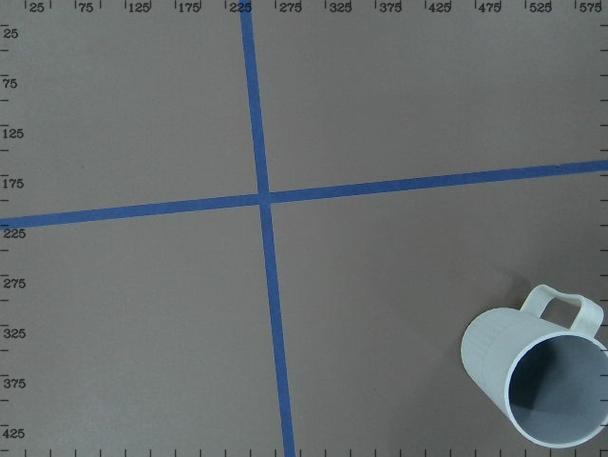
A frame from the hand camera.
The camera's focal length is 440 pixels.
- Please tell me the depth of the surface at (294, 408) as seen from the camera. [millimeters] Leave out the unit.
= 402
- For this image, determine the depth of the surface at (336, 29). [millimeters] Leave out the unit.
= 391
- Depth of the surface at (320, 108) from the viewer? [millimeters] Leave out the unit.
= 394
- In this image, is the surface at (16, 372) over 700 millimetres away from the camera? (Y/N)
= N
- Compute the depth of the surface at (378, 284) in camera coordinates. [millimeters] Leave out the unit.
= 399
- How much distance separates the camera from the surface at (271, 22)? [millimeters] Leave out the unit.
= 391
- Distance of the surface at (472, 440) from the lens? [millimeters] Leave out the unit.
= 404
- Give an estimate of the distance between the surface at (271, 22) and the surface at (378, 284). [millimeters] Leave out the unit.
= 252
